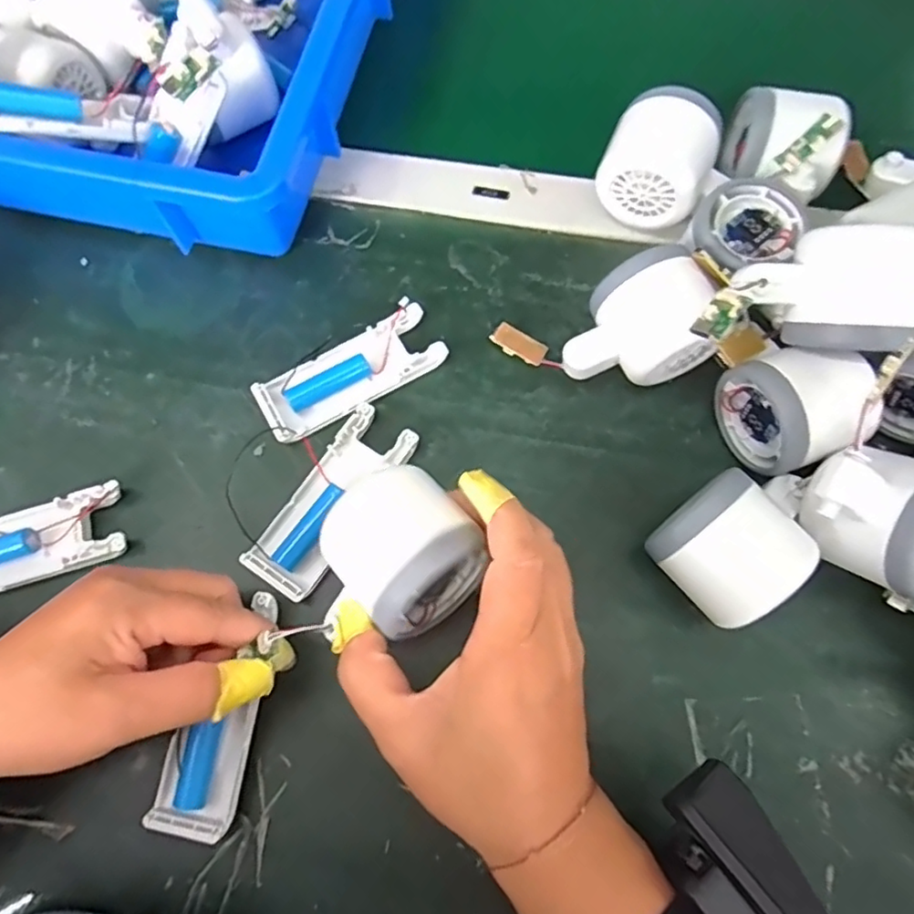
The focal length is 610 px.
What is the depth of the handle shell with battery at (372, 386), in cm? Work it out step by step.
Opposite edges: (275, 438), (443, 341)
Real size ≈ 11.0 cm
Size in pixels = √((443 - 275)² + (438 - 341)²) = 194 px
Depth = focal length · real size / size in pixels = 610 · 11.0 / 194 = 34.6 cm
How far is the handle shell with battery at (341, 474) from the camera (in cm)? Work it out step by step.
Opposite edges: (407, 428), (279, 593)
Real size ≈ 11.1 cm
Size in pixels = √((407 - 279)² + (593 - 428)²) = 209 px
Depth = focal length · real size / size in pixels = 610 · 11.1 / 209 = 32.4 cm
